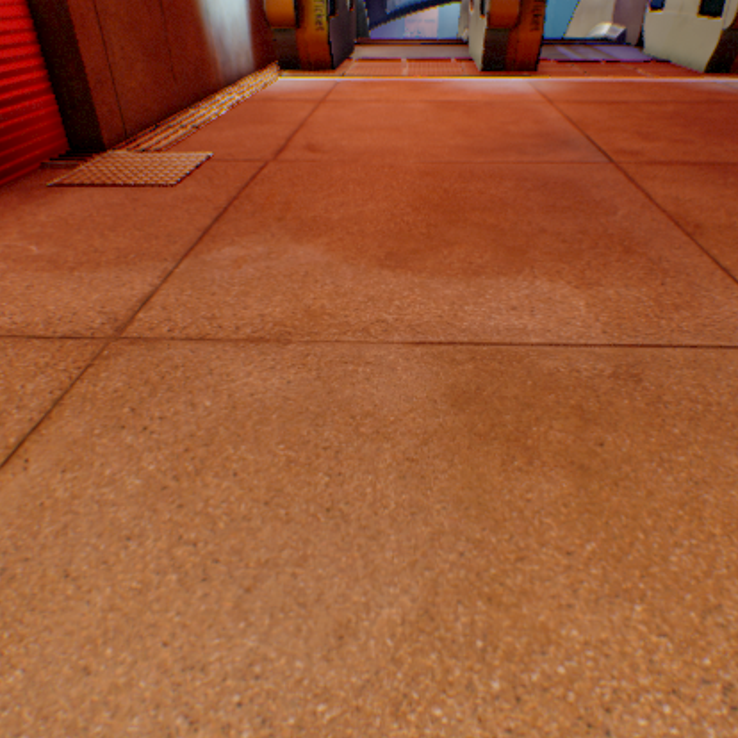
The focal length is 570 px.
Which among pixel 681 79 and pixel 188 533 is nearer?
pixel 188 533

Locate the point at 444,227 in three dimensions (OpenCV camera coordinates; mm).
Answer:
(250, -467, 1812)

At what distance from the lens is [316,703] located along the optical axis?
2.20 ft

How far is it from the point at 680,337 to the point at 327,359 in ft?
2.57

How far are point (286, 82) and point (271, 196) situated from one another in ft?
9.50

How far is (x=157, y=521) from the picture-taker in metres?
0.89

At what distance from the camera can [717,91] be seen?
3.86 m

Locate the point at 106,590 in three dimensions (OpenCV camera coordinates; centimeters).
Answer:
(-34, 28, 80)

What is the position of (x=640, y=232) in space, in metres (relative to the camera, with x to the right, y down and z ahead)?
(0.87, -0.44, 1.73)

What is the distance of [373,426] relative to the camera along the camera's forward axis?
40.8 inches

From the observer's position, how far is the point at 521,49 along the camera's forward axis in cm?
451

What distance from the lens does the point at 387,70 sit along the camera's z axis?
496 cm

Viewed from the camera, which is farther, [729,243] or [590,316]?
[729,243]

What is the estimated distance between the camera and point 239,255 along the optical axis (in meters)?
1.67

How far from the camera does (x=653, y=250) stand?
63.7 inches

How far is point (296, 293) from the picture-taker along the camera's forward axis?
4.81ft

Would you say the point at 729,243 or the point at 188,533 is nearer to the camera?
the point at 188,533

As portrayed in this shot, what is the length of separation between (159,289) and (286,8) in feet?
12.8

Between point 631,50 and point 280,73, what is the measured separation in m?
4.16

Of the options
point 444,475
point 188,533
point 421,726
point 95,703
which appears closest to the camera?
point 421,726

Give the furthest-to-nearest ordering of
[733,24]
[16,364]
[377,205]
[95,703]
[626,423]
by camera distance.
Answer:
[733,24] → [377,205] → [16,364] → [626,423] → [95,703]

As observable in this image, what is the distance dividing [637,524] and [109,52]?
2945mm

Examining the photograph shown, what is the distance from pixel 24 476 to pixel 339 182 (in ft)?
5.31
